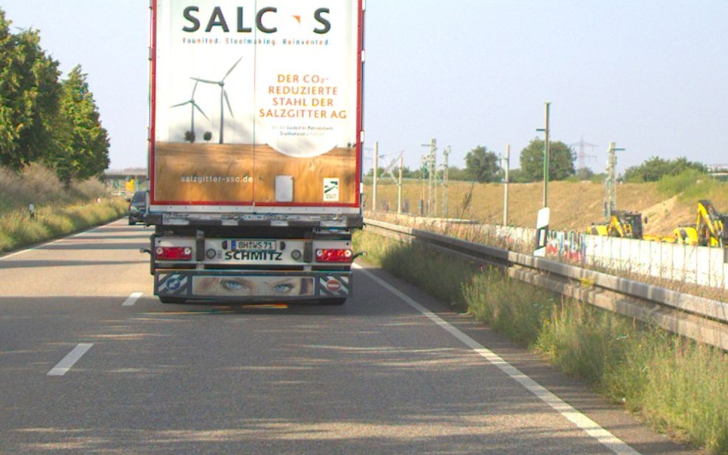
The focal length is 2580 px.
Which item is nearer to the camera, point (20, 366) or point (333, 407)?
point (333, 407)

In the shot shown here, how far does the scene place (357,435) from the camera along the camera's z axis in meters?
15.9

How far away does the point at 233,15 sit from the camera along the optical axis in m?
29.3

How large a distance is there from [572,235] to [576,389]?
9878mm

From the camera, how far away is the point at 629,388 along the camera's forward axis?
60.8ft

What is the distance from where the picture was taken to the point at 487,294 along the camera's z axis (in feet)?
104

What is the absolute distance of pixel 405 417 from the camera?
17189 mm

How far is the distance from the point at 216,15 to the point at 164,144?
5.24ft

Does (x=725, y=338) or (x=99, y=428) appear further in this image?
(x=725, y=338)

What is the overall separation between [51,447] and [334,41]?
14.9 m

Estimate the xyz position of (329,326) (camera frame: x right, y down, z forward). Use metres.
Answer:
(-0.37, 1.05, 27.74)

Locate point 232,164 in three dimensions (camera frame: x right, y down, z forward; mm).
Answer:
(-1491, -713, 29351)

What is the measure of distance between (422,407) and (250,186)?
1169 cm

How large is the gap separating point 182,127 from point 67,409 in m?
12.2

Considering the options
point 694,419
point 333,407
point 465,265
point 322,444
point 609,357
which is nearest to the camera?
point 322,444

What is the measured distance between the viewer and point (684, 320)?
19725mm

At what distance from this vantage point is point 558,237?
28.9m

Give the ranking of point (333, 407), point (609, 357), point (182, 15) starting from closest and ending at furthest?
point (333, 407)
point (609, 357)
point (182, 15)

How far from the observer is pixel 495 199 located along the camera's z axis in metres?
42.8

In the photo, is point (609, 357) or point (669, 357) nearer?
point (669, 357)

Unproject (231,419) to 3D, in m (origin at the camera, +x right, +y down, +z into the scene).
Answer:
(-0.86, 1.24, 16.72)

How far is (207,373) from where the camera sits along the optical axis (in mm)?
20846

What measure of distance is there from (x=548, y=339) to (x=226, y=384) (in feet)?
19.6
